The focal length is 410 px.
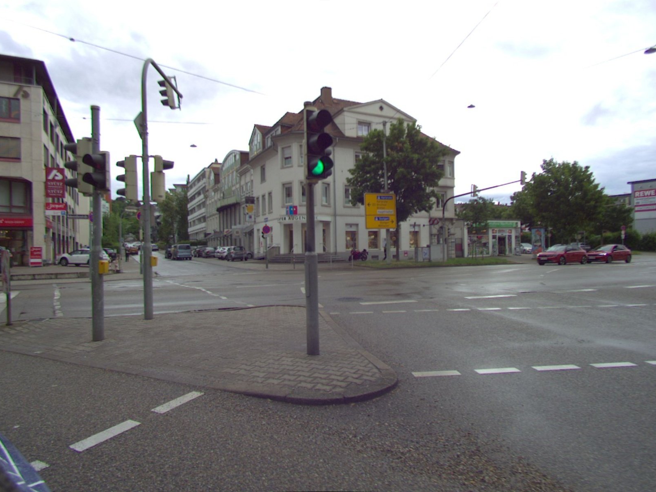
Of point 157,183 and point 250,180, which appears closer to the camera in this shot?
point 157,183

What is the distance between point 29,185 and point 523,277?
38464 millimetres

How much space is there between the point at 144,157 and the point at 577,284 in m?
14.3

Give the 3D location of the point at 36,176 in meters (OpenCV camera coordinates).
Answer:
(-23.24, -5.36, 32.59)

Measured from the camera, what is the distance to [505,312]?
8.69m

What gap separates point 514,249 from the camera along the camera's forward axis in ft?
168

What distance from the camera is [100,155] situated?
20.1ft

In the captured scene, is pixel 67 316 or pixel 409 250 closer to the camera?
pixel 67 316

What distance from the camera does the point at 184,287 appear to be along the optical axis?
16.3 m

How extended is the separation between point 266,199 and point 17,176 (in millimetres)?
21128

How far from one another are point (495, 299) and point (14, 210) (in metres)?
38.3

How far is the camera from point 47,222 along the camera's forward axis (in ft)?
110

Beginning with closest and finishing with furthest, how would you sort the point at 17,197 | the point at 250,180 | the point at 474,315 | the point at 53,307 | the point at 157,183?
the point at 157,183, the point at 474,315, the point at 53,307, the point at 17,197, the point at 250,180

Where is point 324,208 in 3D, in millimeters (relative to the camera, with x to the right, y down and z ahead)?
(-273, -3227, 36406)

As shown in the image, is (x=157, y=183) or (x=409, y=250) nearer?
(x=157, y=183)

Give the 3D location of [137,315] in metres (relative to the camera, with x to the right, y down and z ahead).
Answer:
(-4.22, 1.49, 9.08)

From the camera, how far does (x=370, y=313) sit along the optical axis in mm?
8915

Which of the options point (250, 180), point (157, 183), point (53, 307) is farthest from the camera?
point (250, 180)

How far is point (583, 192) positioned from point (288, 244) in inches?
1184

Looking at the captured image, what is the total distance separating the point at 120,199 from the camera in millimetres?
7658

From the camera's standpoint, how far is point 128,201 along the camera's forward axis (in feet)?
25.3

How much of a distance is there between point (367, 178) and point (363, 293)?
67.3 ft

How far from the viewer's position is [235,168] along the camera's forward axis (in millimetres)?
59254
